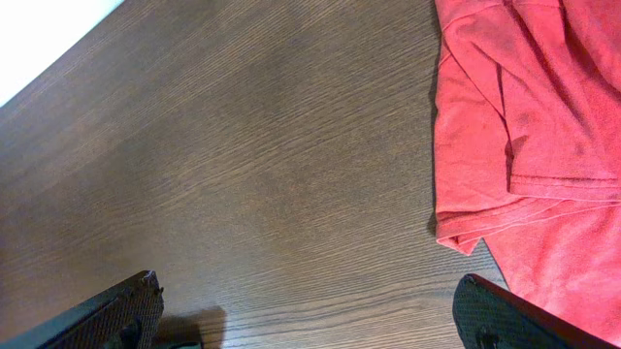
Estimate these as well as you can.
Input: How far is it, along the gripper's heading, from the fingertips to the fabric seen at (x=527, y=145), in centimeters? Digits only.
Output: 14.6
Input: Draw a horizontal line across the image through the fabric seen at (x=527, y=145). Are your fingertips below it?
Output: yes
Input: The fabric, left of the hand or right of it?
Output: right
